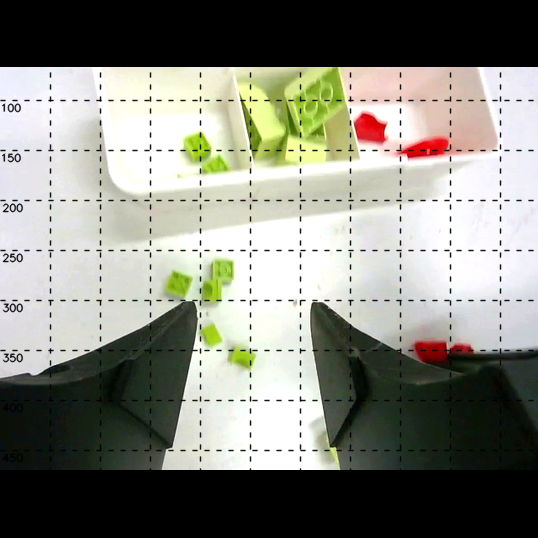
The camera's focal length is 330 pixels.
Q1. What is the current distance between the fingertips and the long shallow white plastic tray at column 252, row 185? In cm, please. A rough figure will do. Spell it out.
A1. ten centimetres

